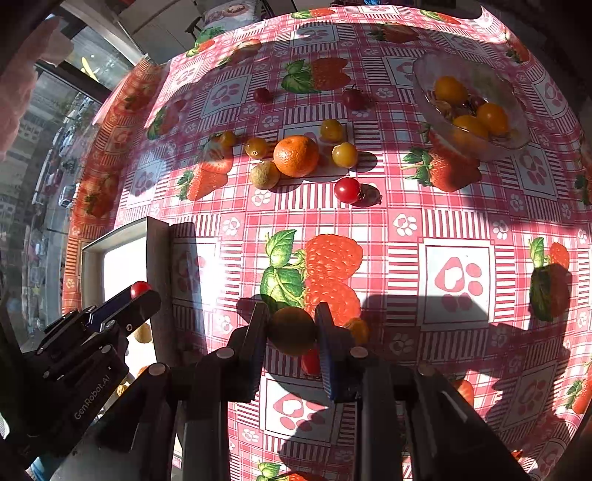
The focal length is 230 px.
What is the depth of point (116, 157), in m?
0.32
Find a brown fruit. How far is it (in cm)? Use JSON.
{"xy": [291, 329], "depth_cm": 10.5}
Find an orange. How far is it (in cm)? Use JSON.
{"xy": [296, 152], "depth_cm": 16.9}
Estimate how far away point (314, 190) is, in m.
0.20
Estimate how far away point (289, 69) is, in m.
0.23
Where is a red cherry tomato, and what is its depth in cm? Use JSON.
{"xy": [348, 191], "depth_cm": 16.8}
